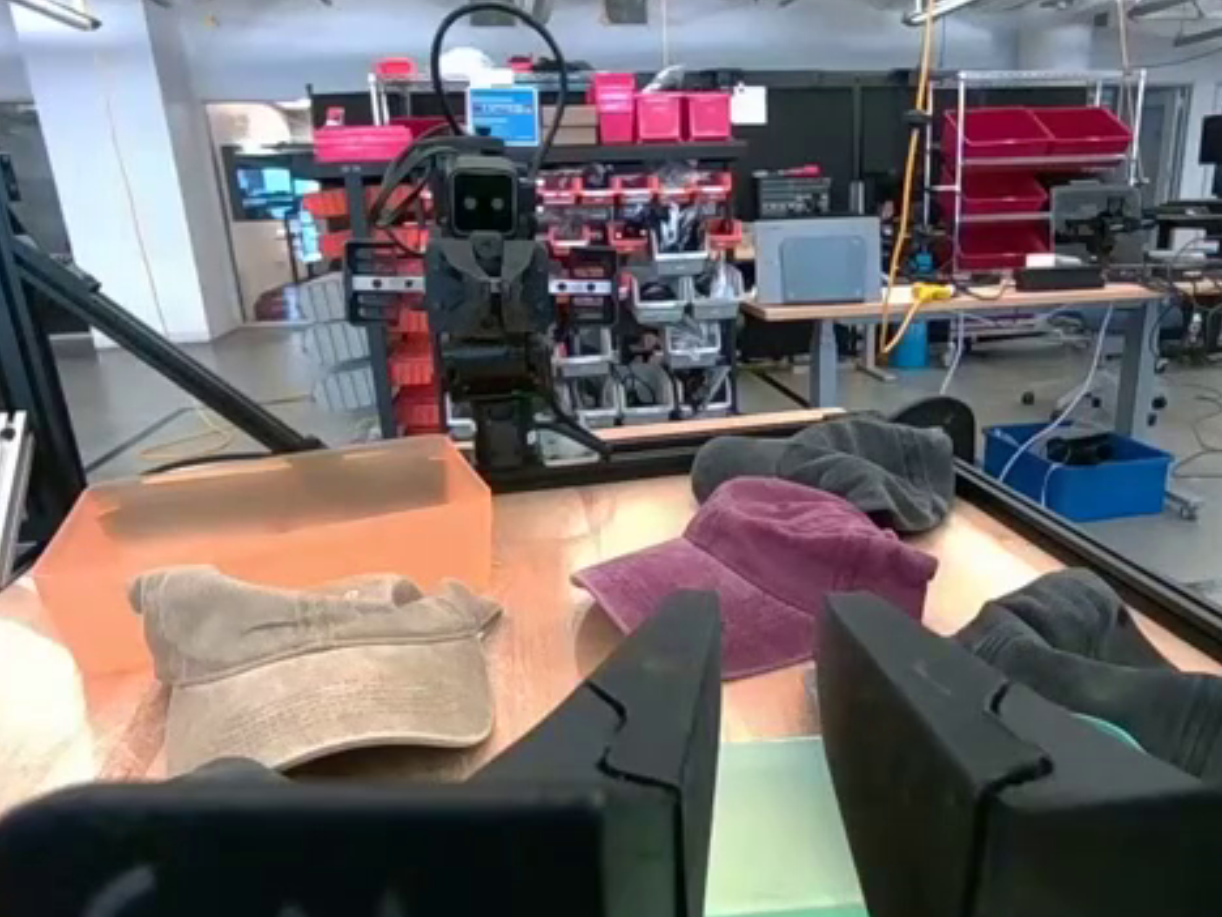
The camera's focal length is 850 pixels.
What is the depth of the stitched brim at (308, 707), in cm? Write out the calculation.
Physical span ≈ 14.7 cm
Endpoints: (169, 724), (488, 687)
Span in the image = sqrt((488 - 169)^2 + (724 - 687)^2) = 321 px
Distance = focal length * physical span / span in the image = 850 * 14.7 / 321 = 38.9 cm
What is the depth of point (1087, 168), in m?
3.689
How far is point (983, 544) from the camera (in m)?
0.595
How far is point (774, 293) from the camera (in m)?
2.392
